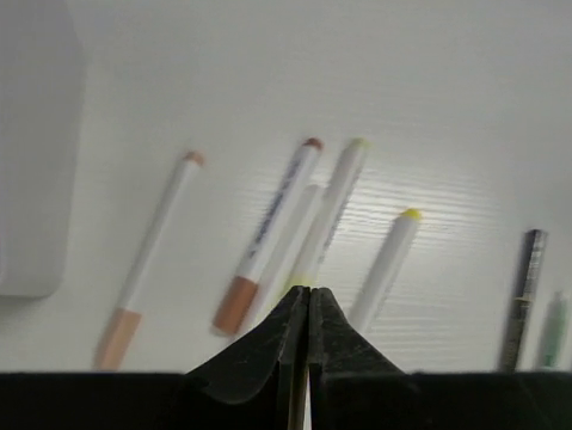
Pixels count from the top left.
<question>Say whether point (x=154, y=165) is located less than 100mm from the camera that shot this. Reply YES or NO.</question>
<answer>NO</answer>
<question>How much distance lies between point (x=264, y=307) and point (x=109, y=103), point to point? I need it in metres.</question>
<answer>About 0.144m.</answer>
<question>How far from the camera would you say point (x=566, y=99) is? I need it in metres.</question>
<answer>0.331m, roughly.</answer>
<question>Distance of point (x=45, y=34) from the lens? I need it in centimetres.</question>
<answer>20.4cm.</answer>
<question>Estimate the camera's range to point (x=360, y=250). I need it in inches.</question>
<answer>Maybe 11.0in.</answer>
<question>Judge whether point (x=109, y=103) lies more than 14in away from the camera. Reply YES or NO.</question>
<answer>NO</answer>
